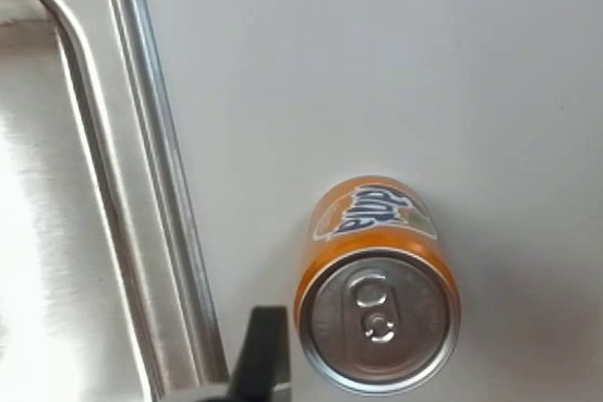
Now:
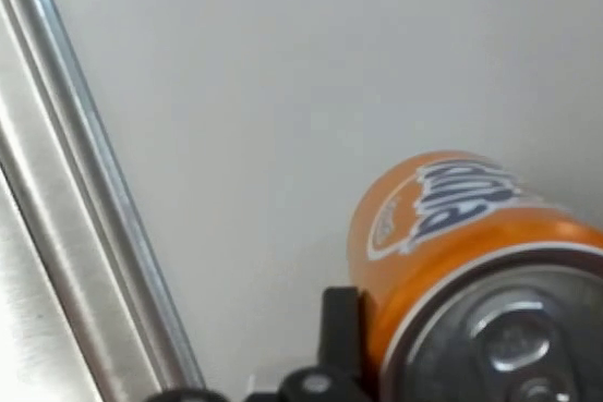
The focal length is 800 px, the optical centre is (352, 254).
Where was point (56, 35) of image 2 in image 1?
[155, 93]
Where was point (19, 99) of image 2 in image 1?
[122, 133]
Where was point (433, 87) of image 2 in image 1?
[417, 166]
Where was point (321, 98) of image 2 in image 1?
[335, 161]
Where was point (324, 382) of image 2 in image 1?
on the gripper
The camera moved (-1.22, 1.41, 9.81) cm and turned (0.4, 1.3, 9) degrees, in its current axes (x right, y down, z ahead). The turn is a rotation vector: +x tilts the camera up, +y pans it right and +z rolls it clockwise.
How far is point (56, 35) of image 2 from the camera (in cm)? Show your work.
Same point in image 1: (155, 93)
Lens distortion: small
Corrected for the turn = (155, 93) rotated by (-0.4, -1.3, -9) degrees = (113, 132)
Shift in y = 132 - 35 = 97 px
Pixels from centre = 132 - 254 = -122 px
Depth = (focal length * move down - pixels from centre * move ahead) / shift = (800 * 1.41 - (-122) * 9.81) / 97 = (1128 - (-1196.82)) / 97 = 2324.82 / 97 = 24.0 cm
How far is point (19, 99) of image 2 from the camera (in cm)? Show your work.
Same point in image 1: (122, 133)
Lens distortion: small
Corrected for the turn = (122, 133) rotated by (-0.4, -1.3, -9) degrees = (87, 177)
Shift in y = 177 - 99 = 78 px
Pixels from centre = 177 - 254 = -77 px
Depth = (focal length * move down - pixels from centre * move ahead) / shift = (800 * 1.41 - (-77) * 9.81) / 78 = (1128 - (-755.37)) / 78 = 1883.37 / 78 = 24.1 cm
